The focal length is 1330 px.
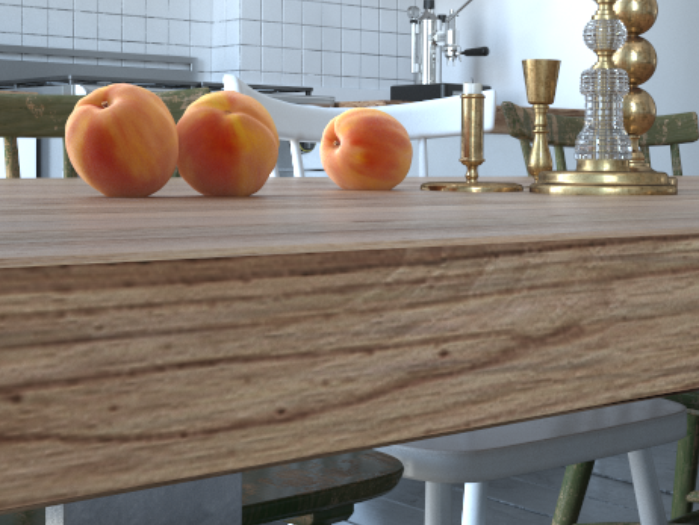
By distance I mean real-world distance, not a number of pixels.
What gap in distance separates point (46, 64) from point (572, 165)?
4.67 feet

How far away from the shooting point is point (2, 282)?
0.33 m

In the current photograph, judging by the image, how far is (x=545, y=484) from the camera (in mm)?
3035

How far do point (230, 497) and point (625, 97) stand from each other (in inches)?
36.2

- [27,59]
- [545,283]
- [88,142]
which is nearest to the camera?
[545,283]

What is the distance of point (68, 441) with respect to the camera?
1.14 feet

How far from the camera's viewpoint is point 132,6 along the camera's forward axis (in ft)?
12.1

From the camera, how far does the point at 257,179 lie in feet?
3.46

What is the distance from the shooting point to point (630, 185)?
3.91 ft

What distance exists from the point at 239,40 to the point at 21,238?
333 cm

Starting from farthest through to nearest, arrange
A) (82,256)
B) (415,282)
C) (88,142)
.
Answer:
(88,142) → (415,282) → (82,256)

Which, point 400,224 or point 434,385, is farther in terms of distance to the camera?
point 400,224

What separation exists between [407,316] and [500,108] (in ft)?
9.96

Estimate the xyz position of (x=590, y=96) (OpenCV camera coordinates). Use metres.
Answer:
(0.23, -0.16, 1.24)

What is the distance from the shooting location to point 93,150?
1.00 meters

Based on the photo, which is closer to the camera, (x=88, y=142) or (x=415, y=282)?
(x=415, y=282)

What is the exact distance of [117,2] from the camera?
12.0 feet

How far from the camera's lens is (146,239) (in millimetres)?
443

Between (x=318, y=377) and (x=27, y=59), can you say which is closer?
(x=318, y=377)

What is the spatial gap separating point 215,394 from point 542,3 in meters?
3.57

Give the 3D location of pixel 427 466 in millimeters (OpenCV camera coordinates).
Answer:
(81, 211, 1391)

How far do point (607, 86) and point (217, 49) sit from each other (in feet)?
8.86

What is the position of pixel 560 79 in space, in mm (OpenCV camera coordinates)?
(603, -523, 3760)
